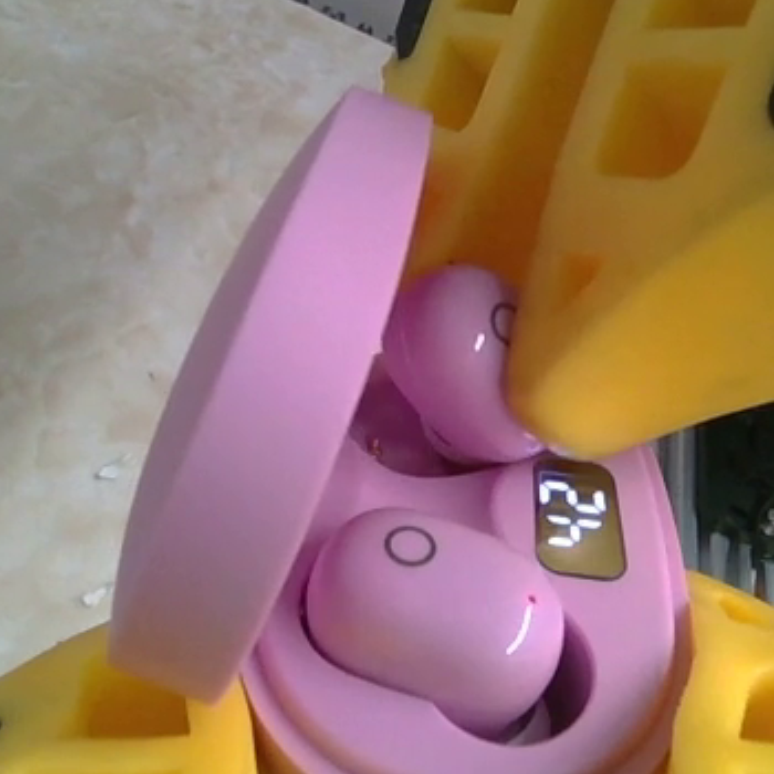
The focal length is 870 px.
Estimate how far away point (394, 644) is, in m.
0.065
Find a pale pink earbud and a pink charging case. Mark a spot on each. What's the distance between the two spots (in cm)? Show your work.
Pale pink earbud: at (427, 609), depth ≈ 6.6 cm
Pink charging case: at (259, 469), depth ≈ 5.6 cm
Difference across the image ≈ 1.6 cm
Depth difference = 6.6 − 5.6 = 1.0 cm
Total distance = √(difference across the image² + depth difference²) = √(1.6² + 1.0²) = 1.9 cm
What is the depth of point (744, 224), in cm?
6.6
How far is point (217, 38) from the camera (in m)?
0.589
